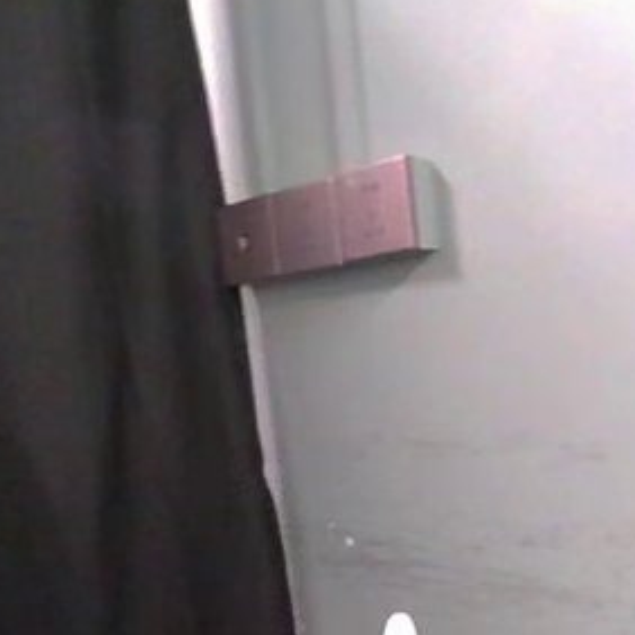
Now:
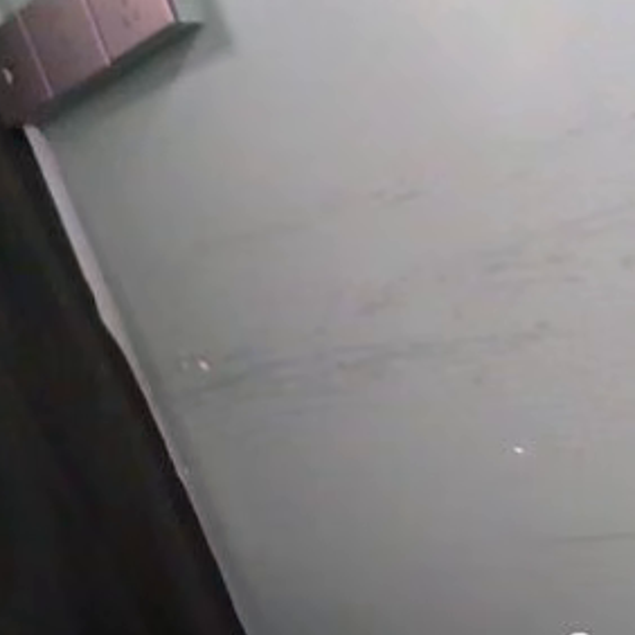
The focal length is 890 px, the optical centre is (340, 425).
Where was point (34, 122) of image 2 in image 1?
[251, 284]
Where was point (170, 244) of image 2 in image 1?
[348, 425]
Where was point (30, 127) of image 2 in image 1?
[246, 287]
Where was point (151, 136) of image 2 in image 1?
[359, 329]
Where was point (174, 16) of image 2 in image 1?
[415, 242]
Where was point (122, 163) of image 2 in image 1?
[324, 343]
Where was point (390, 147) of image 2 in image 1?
[588, 409]
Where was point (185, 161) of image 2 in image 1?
[385, 359]
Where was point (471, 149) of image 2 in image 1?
out of view
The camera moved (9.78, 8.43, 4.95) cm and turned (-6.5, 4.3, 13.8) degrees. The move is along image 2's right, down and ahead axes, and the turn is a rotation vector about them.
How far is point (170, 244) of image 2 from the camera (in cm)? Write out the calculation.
In image 1: (348, 425)
Lens distortion: small
Corrected for the turn = (348, 425) rotated by (6.5, -4.3, -13.8) degrees = (269, 331)
Shift in x = 269 - 170 = 99 px
Pixels from centre = 269 - 340 = -71 px
Depth = (focal length * move right - pixels from centre * move ahead) / shift = (890 * 9.78 - (-71) * 4.95) / 99 = (8704.2 - (-351.45)) / 99 = 9055.65 / 99 = 91.5 cm
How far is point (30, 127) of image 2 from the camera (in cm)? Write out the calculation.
In image 1: (246, 287)
Lens distortion: small
Corrected for the turn = (246, 287) rotated by (6.5, -4.3, -13.8) degrees = (132, 216)
Shift in x = 132 - 30 = 102 px
Pixels from centre = 132 - 340 = -208 px
Depth = (focal length * move right - pixels from centre * move ahead) / shift = (890 * 9.78 - (-208) * 4.95) / 102 = (8704.2 - (-1029.6)) / 102 = 9733.8 / 102 = 95.4 cm
